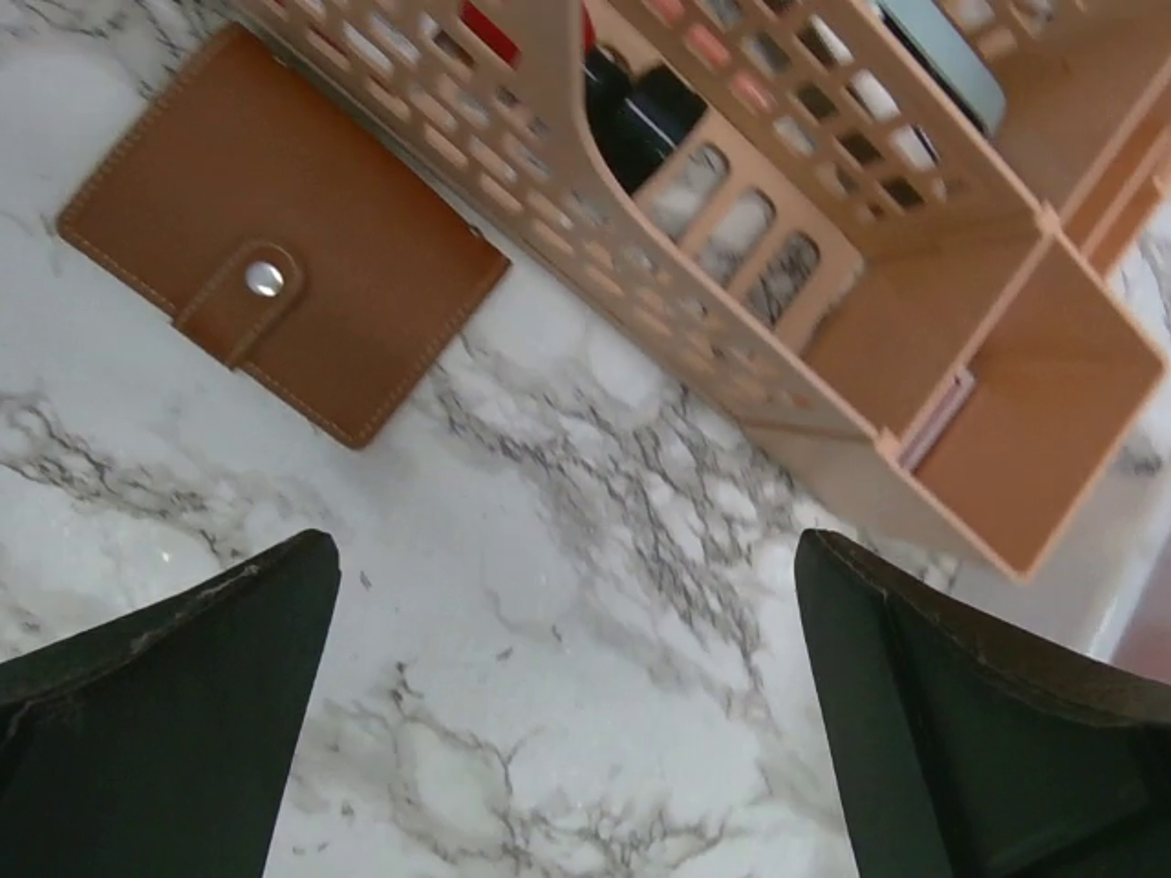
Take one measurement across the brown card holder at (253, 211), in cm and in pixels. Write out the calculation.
True size ≈ 7.8 cm
Edges: (200, 344), (372, 137)
Apparent size = √((372 − 200)² + (344 − 137)²) = 269 px
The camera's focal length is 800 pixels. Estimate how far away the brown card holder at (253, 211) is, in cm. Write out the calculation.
Distance = focal length × true size ÷ apparent size = 800 × 7.8 ÷ 269 = 23.2 cm
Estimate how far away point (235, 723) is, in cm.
10.6
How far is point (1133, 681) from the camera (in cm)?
7.9
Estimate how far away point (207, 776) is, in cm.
9.8
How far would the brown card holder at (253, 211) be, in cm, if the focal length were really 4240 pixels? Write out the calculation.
Distance = focal length × true size ÷ apparent size = 4240 × 7.8 ÷ 269 = 122.9 cm
